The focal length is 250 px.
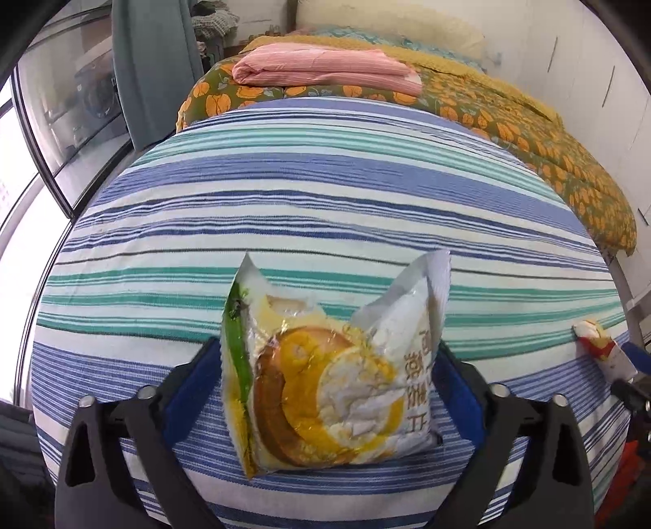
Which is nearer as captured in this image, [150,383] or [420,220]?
[150,383]

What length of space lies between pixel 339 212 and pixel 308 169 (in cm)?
6.0

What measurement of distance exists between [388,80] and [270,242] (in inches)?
15.83

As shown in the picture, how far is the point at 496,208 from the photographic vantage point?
200 millimetres

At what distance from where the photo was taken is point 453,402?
75 millimetres

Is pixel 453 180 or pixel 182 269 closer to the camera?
pixel 182 269

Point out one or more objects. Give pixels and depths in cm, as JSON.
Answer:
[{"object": "folded pink blanket", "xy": [326, 69], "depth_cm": 33.0}, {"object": "yellow snack bag", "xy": [334, 387], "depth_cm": 7.4}, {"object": "striped cloth", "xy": [326, 183], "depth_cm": 19.1}]

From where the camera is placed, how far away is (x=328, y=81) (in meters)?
0.34

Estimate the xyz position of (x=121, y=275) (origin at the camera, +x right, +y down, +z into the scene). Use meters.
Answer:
(-0.142, 0.002, 0.131)

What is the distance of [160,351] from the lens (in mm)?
108

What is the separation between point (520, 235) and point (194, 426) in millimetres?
286

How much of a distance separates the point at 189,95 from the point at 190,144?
212 mm

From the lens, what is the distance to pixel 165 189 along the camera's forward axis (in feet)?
0.60

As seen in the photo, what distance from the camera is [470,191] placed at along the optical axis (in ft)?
0.69

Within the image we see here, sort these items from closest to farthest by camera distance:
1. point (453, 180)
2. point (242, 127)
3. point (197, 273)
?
1. point (197, 273)
2. point (453, 180)
3. point (242, 127)

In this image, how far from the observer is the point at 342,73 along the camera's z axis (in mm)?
336

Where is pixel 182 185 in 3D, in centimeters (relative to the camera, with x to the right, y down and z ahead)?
(-12.6, -7.6, 18.5)

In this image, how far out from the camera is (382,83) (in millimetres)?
343
